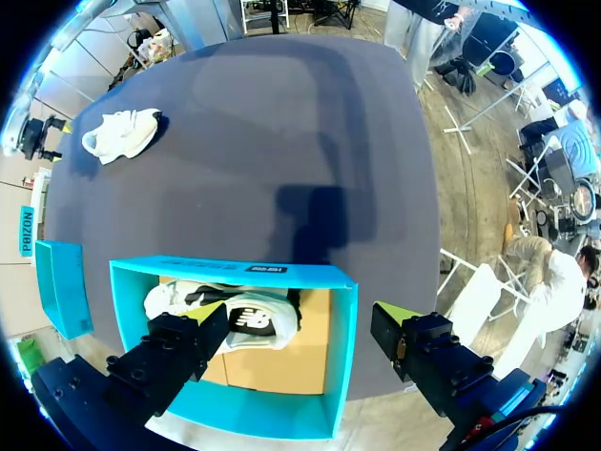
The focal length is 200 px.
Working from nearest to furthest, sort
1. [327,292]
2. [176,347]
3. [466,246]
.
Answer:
[176,347]
[327,292]
[466,246]

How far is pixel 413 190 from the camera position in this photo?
362mm

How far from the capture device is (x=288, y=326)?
24.3 centimetres

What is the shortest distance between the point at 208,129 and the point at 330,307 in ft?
1.447

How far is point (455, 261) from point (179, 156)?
1561 millimetres

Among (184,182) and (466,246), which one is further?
(466,246)

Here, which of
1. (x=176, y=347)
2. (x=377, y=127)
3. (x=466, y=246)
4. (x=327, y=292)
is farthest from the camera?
(x=466, y=246)

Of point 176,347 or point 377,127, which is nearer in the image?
point 176,347

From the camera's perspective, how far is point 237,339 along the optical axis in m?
0.257

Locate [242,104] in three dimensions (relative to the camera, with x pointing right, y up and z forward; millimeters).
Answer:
(-128, 269, 376)

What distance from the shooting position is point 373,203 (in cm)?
35.9

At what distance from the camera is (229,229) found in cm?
35.5

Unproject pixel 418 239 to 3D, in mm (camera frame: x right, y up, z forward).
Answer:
(236, -28, 354)

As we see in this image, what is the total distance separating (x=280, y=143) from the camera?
1.207ft

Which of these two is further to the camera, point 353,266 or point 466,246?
point 466,246

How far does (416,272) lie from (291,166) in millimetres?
322

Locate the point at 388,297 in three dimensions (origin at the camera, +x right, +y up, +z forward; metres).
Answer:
(0.170, -0.140, 0.346)

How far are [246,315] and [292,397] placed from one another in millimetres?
232

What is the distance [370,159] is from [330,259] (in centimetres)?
20.9

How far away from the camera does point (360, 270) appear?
1.148ft

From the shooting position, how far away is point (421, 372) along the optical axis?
49mm

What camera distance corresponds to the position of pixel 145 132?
0.332 metres

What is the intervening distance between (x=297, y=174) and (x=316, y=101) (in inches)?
7.02
